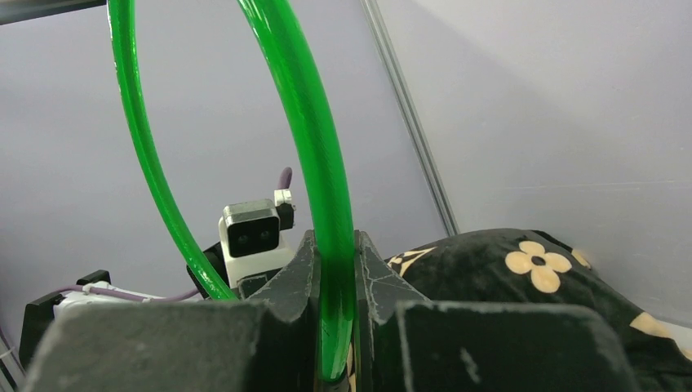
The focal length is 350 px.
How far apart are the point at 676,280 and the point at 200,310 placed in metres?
0.791

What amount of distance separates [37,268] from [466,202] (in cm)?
98.8

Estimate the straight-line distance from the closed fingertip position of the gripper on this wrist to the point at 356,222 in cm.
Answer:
79.3

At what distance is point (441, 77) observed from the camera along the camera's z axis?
0.842m

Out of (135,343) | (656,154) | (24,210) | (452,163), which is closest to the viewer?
(135,343)

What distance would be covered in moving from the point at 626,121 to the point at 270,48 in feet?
2.141

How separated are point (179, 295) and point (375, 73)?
2.434 ft

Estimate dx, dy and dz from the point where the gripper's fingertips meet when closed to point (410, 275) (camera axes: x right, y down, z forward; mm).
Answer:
(123, 126, 496)

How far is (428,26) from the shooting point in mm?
815

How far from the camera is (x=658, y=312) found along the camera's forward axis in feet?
2.043

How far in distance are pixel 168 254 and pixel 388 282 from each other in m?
0.811

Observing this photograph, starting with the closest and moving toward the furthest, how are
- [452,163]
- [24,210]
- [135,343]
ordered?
[135,343], [24,210], [452,163]

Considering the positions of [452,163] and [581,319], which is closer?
[581,319]

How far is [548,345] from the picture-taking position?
0.032 m

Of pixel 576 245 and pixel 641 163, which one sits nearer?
pixel 641 163

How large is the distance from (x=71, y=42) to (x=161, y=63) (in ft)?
0.562

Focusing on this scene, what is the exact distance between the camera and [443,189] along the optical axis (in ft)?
3.315

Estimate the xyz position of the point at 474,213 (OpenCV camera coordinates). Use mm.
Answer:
(348, 44, 941)

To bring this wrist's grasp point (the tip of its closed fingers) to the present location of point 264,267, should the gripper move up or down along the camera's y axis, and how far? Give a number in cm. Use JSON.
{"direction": "down", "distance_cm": 4.3}

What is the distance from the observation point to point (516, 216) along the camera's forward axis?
81.9cm

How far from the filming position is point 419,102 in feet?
3.111

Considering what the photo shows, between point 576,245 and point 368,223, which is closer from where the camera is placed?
point 576,245

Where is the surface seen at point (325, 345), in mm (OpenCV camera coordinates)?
(-7, 51, 121)

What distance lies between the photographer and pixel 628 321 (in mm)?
500

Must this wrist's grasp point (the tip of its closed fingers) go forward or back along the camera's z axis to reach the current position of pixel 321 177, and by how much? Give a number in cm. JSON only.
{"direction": "back", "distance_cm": 4.5}

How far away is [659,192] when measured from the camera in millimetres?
548

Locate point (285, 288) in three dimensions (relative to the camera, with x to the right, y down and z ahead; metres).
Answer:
(-0.014, 0.022, 0.085)
